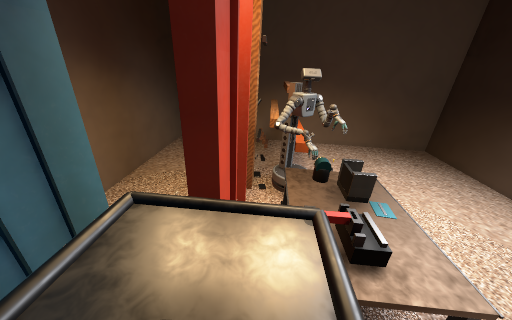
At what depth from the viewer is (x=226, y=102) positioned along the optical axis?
102.9cm

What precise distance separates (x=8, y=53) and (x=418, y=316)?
2.37m

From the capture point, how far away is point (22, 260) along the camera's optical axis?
0.85 m

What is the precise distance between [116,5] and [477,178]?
5034mm

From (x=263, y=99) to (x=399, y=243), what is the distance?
3091 mm

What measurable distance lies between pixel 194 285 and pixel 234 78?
0.92 metres

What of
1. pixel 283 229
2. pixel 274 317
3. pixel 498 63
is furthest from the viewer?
pixel 498 63

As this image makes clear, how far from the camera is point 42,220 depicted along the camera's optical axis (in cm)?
93.1

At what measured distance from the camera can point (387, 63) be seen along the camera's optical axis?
132.13 inches

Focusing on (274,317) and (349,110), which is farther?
(349,110)

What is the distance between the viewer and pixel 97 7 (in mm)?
1922

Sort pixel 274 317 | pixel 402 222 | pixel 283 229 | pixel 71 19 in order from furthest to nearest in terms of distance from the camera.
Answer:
pixel 71 19, pixel 402 222, pixel 283 229, pixel 274 317

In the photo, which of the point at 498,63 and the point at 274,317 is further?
the point at 498,63

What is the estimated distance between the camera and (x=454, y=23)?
10.081ft

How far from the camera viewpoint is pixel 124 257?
0.53m

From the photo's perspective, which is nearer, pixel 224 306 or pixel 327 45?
pixel 224 306

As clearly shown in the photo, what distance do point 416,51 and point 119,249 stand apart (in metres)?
4.44

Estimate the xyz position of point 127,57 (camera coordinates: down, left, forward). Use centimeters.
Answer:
(-118.7, 148.8, 236.7)

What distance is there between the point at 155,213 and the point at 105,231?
0.14m

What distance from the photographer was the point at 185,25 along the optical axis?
2.467 ft

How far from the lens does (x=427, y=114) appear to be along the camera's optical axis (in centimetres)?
363.3

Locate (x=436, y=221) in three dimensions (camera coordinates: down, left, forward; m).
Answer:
(0.614, -1.802, 2.041)

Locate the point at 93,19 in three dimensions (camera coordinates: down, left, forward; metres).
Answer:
(-1.299, 1.502, 1.890)
